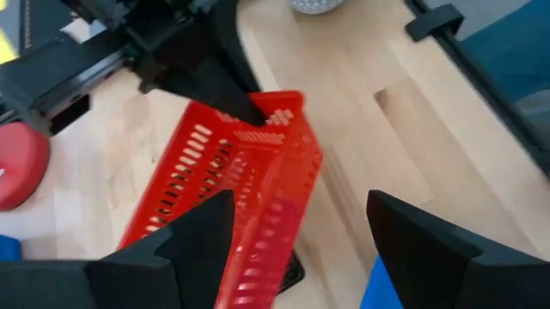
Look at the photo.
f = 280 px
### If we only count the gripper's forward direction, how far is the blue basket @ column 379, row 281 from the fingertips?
Approximately 7.0 cm

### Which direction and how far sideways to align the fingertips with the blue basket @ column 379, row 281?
6.8 cm to the right

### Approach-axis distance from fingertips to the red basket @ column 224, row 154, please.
Approximately 11.9 cm

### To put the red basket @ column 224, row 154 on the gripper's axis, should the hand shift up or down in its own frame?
Down

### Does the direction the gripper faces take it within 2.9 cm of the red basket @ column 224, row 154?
No

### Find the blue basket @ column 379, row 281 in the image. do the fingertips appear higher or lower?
Higher

